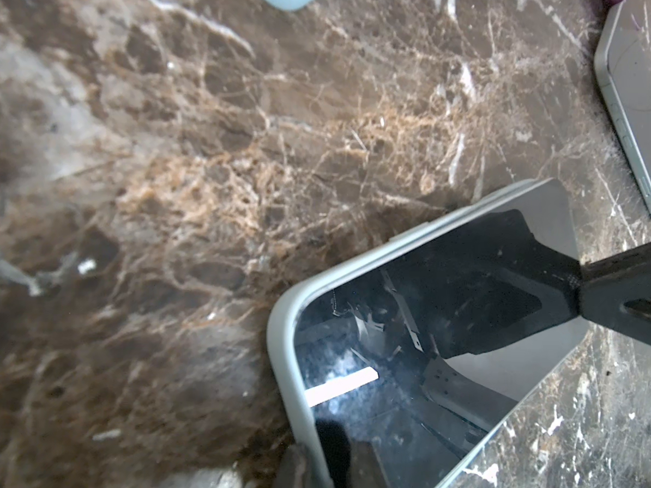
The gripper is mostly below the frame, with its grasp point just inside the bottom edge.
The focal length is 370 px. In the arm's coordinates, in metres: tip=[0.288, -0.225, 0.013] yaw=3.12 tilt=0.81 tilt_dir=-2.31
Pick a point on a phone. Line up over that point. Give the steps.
Phone: at (404, 327)
Spot straight below the gripper: (324, 469)
Offset right in the picture ≈ 0.028 m
Offset up in the picture ≈ 0.033 m
Picture right, in the arm's axes = (cos(yaw), sin(yaw)) = (cos(3.12), sin(3.12)) = (-1.000, 0.022)
Picture up, in the arm's axes = (-sin(yaw), cos(yaw)) = (-0.022, -1.000)
Move = offset right × picture right + offset up × picture up = 0.028 × (-1.000, 0.022) + 0.033 × (-0.022, -1.000) = (-0.029, -0.032) m
Target = tip + move = (0.288, -0.225) + (-0.029, -0.032) = (0.259, -0.257) m
Length of the move = √((-0.029)² + (-0.032)²) = 0.043 m
Lined up to begin with (within 0.02 m)? 0.043 ≥ 0.02, so no
